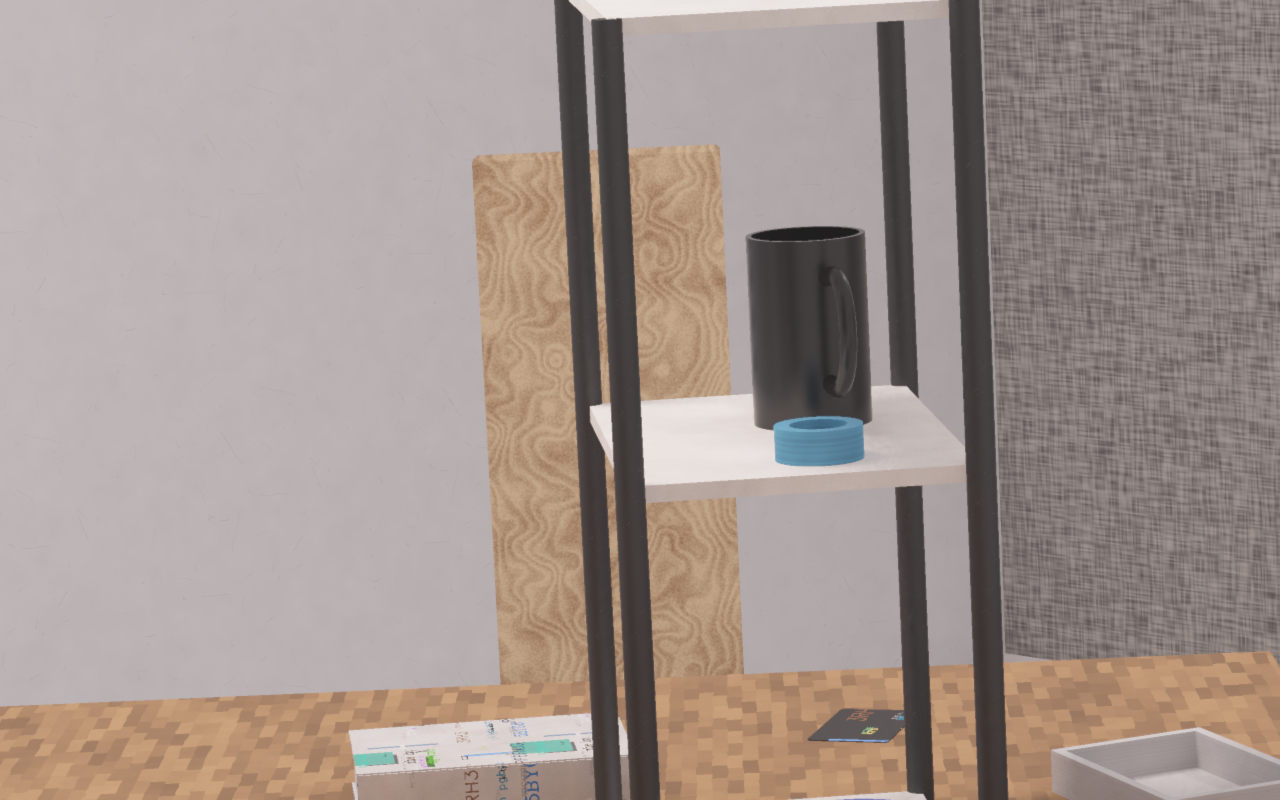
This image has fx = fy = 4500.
Query: Figure out whether the spot at pixel column 576, row 474 or the spot at pixel column 458, row 790 is nearer the camera.
A: the spot at pixel column 576, row 474 B: the spot at pixel column 458, row 790
Result: B
Query: Figure out whether the mug at column 808, row 324 or the card at column 861, row 726 is nearer the camera.
A: the card B: the mug
Result: B
Query: Figure out whether the spot at pixel column 364, row 750 or the spot at pixel column 1106, row 260 is nearer the camera.
A: the spot at pixel column 364, row 750 B: the spot at pixel column 1106, row 260
Result: A
